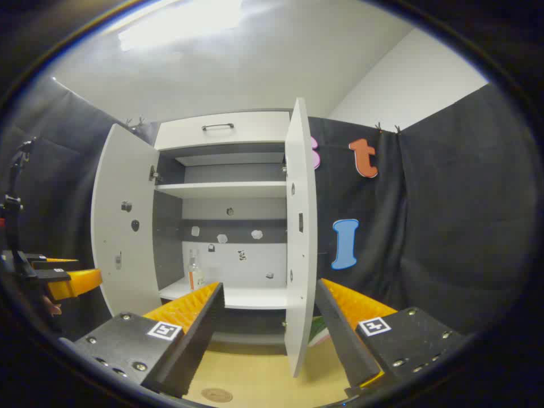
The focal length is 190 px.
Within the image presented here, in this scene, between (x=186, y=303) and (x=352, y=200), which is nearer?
(x=186, y=303)

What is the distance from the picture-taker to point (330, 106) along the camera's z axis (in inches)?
92.03

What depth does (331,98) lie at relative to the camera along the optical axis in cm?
214.5

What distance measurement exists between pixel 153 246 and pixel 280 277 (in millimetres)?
580

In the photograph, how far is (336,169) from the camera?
971 mm

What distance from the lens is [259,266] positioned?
79.5cm

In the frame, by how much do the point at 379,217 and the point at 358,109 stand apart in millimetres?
1623

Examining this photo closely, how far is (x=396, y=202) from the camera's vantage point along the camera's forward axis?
0.950m

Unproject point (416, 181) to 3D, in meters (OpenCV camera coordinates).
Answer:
(0.934, -0.171, 0.890)

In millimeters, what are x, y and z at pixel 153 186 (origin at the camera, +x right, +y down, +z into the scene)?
(-403, -70, 522)

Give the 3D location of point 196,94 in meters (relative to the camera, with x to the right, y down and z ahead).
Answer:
(-0.980, -1.657, 1.835)

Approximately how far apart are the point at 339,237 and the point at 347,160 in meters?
0.509

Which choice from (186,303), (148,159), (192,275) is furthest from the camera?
(192,275)

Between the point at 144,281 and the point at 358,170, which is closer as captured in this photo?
the point at 144,281

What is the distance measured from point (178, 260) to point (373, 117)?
6.875 ft

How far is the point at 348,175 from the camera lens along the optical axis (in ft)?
3.189

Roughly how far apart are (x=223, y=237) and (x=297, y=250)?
0.519 metres

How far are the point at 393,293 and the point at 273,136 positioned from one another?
4.233ft

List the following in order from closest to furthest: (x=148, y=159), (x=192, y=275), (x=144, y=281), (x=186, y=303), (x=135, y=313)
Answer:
1. (x=186, y=303)
2. (x=135, y=313)
3. (x=144, y=281)
4. (x=148, y=159)
5. (x=192, y=275)

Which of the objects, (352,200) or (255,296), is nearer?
(255,296)

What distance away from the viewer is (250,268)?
0.790m

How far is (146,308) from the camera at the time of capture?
38.4 centimetres

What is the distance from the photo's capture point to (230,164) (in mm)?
820
